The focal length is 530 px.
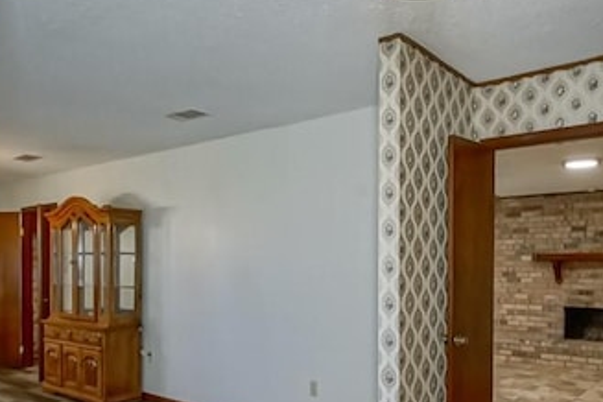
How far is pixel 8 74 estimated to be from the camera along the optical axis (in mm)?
3479

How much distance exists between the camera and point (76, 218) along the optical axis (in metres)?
5.67

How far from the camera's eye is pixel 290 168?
4.33m

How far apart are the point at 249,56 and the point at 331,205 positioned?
4.50 feet

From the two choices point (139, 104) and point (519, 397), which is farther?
point (519, 397)

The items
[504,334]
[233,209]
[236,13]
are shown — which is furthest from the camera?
[504,334]

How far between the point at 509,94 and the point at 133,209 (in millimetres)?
3931

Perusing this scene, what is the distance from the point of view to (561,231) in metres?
7.12

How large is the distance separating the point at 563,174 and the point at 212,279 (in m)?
3.99

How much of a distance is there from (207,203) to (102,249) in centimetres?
122

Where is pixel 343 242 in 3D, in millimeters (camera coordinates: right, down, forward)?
(328, 313, 3884)

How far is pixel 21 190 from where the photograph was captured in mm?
7565

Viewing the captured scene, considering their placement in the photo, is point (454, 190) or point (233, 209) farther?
point (233, 209)

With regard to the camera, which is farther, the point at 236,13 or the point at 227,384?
the point at 227,384

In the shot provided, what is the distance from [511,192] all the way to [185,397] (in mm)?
5084

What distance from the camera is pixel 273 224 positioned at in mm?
4370

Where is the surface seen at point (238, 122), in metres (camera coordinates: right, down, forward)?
(-0.47, -0.61, 4.36)

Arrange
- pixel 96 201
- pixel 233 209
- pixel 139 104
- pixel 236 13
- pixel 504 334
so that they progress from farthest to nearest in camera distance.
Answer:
pixel 504 334 > pixel 96 201 > pixel 233 209 > pixel 139 104 > pixel 236 13

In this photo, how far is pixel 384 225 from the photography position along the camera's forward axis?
2.56m

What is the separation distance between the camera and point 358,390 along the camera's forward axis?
12.0 ft

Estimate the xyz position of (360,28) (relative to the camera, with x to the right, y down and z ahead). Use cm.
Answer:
(30, -81, 259)

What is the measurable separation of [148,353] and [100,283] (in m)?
0.82

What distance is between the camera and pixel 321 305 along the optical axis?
156 inches
